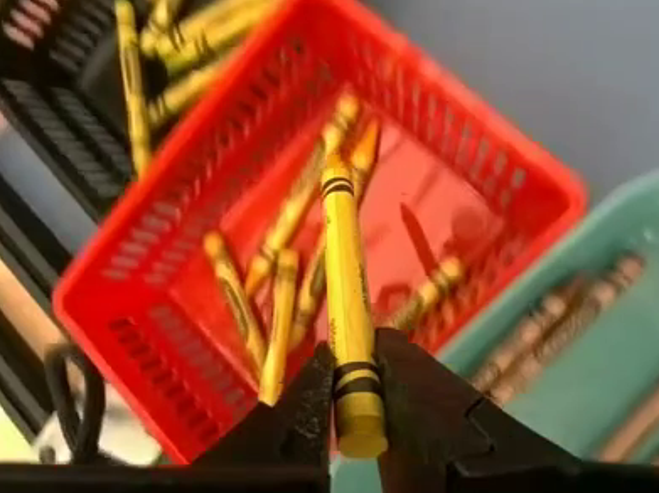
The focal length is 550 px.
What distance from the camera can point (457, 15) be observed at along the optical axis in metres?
0.22

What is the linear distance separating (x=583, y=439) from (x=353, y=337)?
5.50 inches

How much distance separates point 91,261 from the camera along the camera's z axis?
0.19m

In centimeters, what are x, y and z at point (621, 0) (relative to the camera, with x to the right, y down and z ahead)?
(10.1, -8.6, 20.2)

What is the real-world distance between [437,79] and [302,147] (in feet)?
0.26

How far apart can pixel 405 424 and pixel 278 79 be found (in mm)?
152

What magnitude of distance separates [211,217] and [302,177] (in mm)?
42

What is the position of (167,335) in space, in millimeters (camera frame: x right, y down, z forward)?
(-69, 38, 225)

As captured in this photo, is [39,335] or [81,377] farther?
[39,335]

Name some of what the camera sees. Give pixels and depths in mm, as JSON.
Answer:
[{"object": "yellow crayon", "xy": [341, 273], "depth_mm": 110}, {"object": "red bin", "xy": [501, 174], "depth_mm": 178}, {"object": "black bin", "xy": [73, 37], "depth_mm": 244}]

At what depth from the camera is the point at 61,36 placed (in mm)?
239

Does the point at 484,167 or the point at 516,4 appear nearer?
the point at 484,167

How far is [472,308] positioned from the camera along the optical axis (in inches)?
6.12

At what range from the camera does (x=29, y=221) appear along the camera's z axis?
0.858 ft

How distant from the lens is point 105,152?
0.23m

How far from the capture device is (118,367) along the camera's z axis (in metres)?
0.19

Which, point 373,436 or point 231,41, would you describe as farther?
point 231,41

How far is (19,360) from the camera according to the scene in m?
0.26
